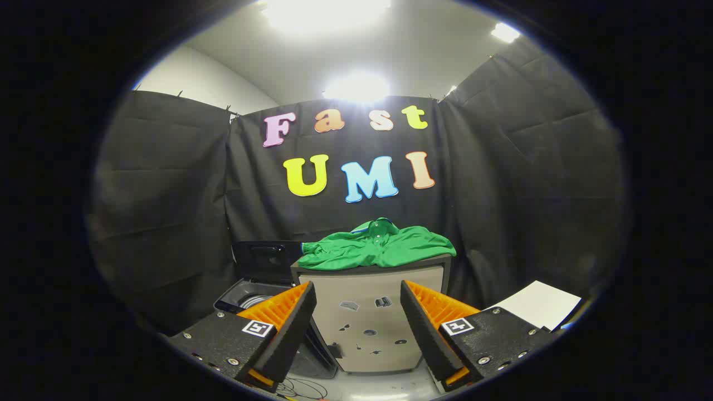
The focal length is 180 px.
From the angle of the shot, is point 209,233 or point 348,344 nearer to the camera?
point 348,344

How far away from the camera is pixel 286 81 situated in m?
1.936

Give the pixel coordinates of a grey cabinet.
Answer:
[370, 323]

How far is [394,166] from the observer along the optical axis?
1.206 meters

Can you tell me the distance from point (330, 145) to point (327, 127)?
17.6cm

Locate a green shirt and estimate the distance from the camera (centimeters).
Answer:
(379, 250), 45.2 centimeters

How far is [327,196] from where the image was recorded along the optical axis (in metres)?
1.220

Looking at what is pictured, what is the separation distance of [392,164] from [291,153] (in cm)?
73.1

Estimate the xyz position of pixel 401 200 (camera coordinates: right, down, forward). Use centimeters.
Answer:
(27.2, -6.0, 119.1)

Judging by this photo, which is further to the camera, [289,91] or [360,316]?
[289,91]

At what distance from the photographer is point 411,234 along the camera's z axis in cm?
52.6

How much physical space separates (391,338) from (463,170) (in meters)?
1.163

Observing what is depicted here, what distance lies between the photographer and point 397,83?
7.525 feet

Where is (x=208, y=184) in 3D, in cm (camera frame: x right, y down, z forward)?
(-102.8, -18.1, 89.6)

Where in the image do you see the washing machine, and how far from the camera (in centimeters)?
[248,295], 64.3 centimeters

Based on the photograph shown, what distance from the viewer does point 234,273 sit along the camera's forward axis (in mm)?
943

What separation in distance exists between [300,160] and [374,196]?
0.598m

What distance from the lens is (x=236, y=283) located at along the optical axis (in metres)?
0.635

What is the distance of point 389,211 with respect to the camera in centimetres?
119.4

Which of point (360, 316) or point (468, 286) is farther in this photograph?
point (468, 286)
